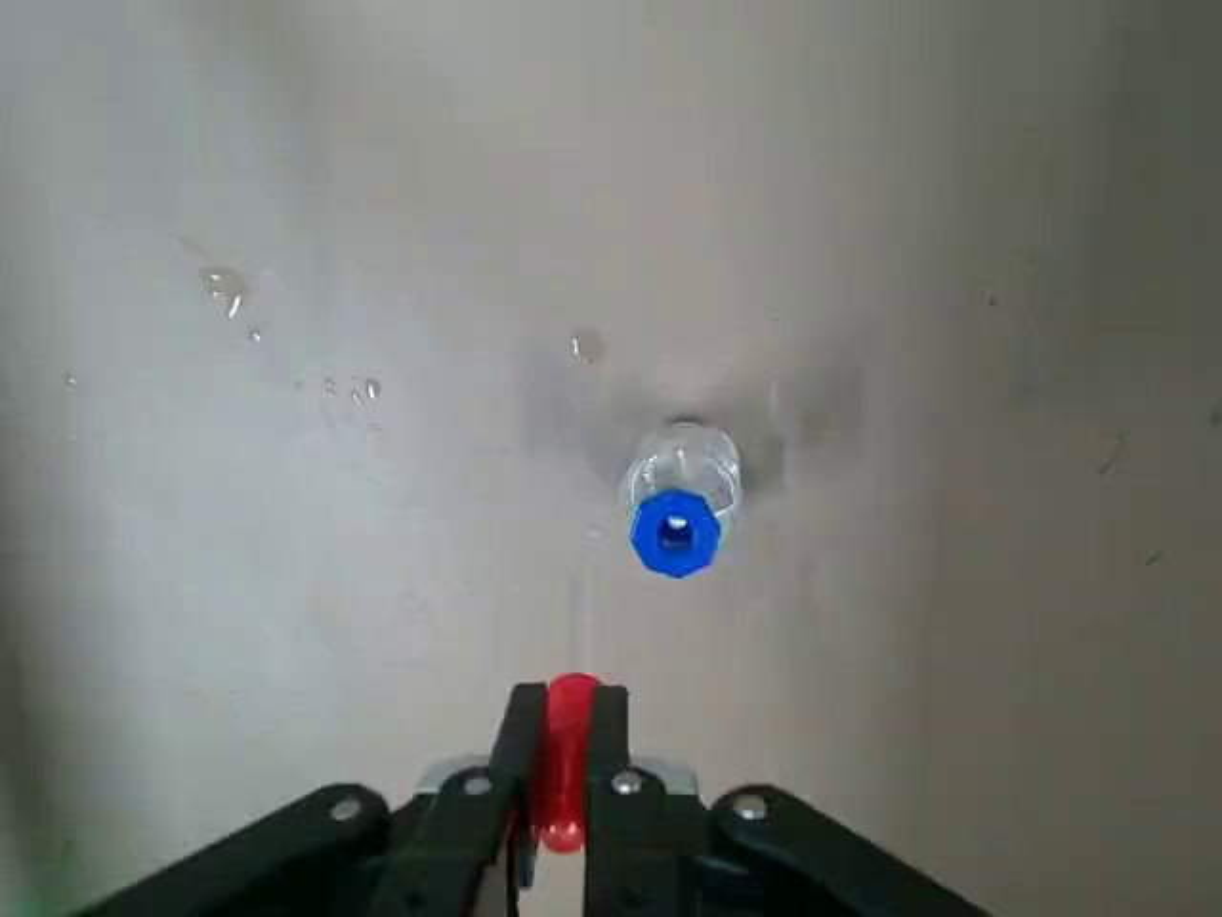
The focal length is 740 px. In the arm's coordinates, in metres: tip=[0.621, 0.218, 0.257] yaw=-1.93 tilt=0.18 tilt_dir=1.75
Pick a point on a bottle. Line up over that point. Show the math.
Bottle: pixel (673, 505)
Where the gripper would land: (650, 524)
Offset right in the image ≈ 0.009 m
Offset up in the image ≈ 0.008 m
Image right, in the arm's axes = (cos(yaw), sin(yaw)) = (cos(-1.93), sin(-1.93)) = (-0.352, -0.936)
Image up, in the arm's axes = (-sin(yaw), cos(yaw)) = (0.936, -0.352)
Move = offset right × image right + offset up × image up = 0.009 × (-0.352, -0.936) + 0.008 × (0.936, -0.352) = (0.004, -0.011) m
New position = tip + move = (0.621, 0.218) + (0.004, -0.011) = (0.625, 0.207) m
Distance to move = √(0.004² + (-0.011)²) = 0.012 m
Lined up before the move (within 0.02 m)? 0.012 < 0.02, so yes
